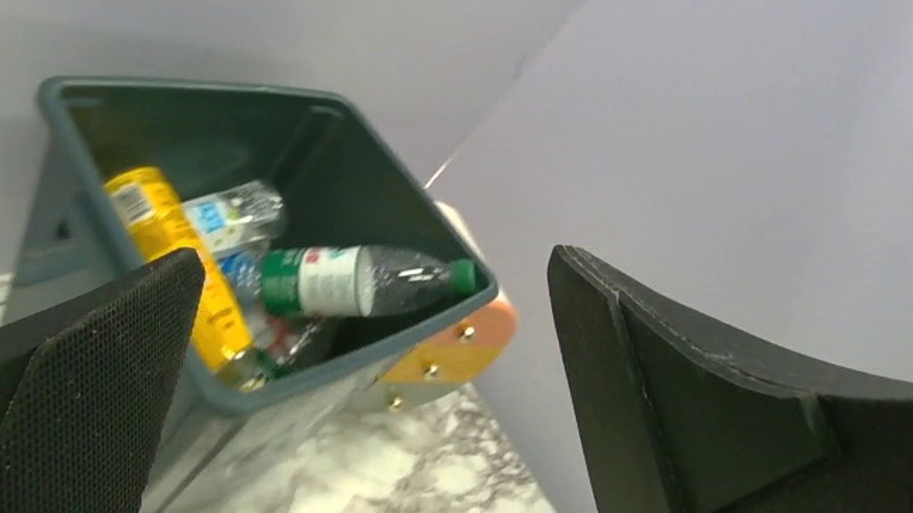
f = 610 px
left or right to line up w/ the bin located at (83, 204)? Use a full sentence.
The lateral correction needed for the bin located at (83, 204) is to the left.

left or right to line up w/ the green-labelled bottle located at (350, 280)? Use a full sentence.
The lateral correction needed for the green-labelled bottle located at (350, 280) is to the left.

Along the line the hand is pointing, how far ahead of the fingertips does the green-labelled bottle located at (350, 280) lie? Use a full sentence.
In the gripper's forward direction, the gap from the tips to the green-labelled bottle located at (350, 280) measures 19.6 cm.

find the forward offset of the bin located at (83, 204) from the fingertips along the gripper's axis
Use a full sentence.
Along where the gripper points, the separation between its tips and the bin located at (83, 204) is 14.3 cm.

